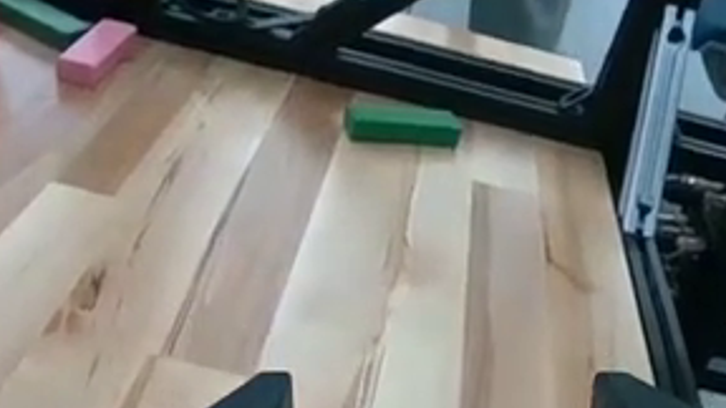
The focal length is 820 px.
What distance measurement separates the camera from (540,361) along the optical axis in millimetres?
385

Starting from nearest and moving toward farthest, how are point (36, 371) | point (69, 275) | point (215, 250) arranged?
point (36, 371), point (69, 275), point (215, 250)

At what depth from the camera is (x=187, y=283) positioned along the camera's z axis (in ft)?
1.243

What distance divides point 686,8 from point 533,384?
0.290 m

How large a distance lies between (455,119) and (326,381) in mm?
261

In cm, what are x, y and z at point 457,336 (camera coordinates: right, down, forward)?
(4.5, 6.4, 38.8)

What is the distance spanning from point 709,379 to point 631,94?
25.8 cm

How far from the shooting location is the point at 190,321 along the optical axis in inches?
14.08

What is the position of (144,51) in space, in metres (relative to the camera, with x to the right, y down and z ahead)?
(-0.150, -0.104, 0.577)

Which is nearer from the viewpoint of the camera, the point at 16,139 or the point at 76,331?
the point at 76,331

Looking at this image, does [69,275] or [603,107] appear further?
[603,107]

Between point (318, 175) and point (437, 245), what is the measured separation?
8.6 centimetres

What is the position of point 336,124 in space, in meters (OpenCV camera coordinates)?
(-0.017, -0.051, 0.547)

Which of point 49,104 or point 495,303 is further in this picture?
point 49,104

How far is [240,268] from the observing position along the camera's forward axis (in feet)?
1.301

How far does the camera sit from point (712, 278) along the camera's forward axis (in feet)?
2.029

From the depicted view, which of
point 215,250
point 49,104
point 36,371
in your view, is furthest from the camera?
point 49,104

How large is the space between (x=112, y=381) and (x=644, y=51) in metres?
0.404

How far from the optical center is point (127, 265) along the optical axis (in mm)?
381

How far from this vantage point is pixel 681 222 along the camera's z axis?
0.615 meters

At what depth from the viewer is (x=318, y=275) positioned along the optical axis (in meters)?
0.404

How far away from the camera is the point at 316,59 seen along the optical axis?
0.590 m

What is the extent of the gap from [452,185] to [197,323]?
21.0 centimetres
